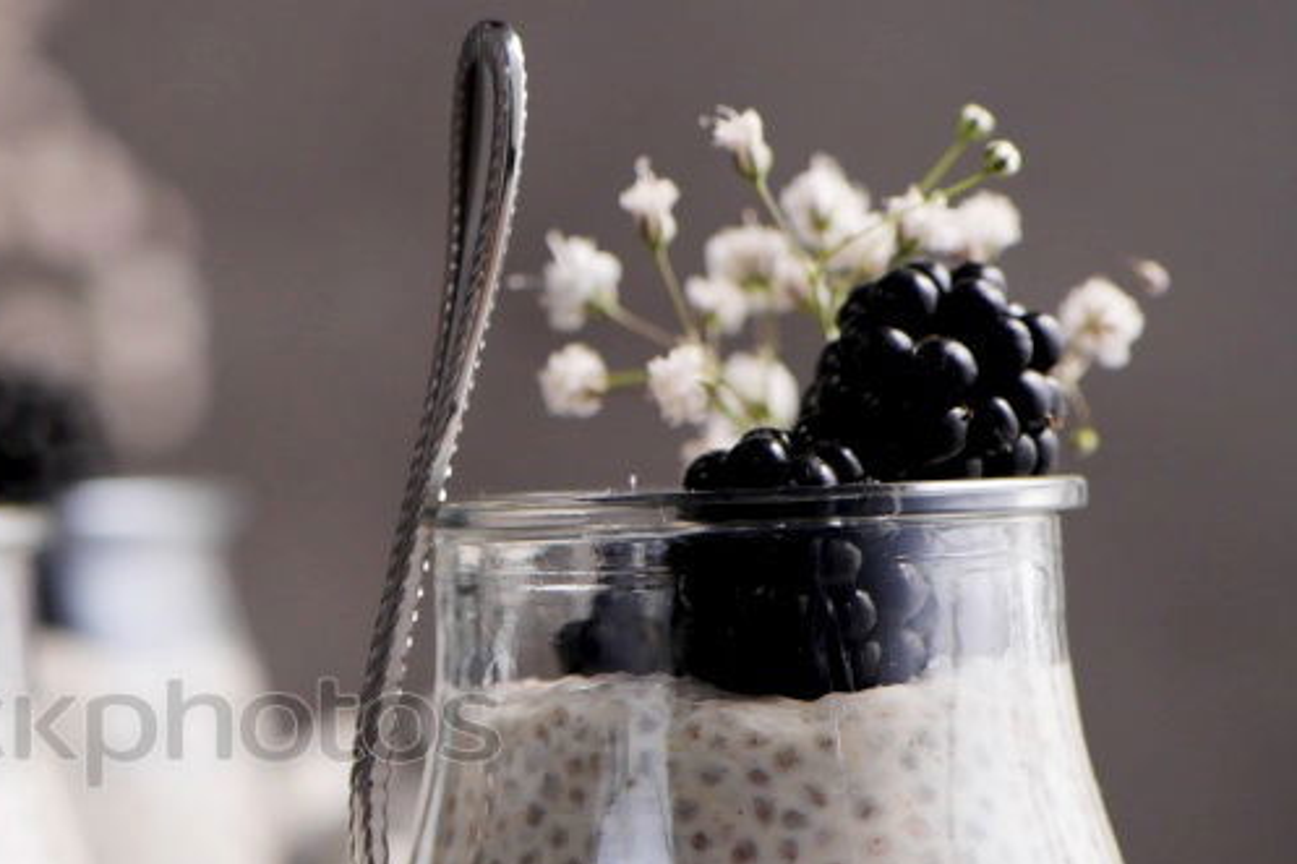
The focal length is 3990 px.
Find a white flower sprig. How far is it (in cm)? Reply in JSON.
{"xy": [799, 280], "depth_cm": 39.1}
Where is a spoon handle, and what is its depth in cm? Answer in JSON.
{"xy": [442, 421], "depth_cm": 37.7}
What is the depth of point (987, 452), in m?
0.36
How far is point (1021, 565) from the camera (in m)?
0.37
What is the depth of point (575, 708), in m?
0.37
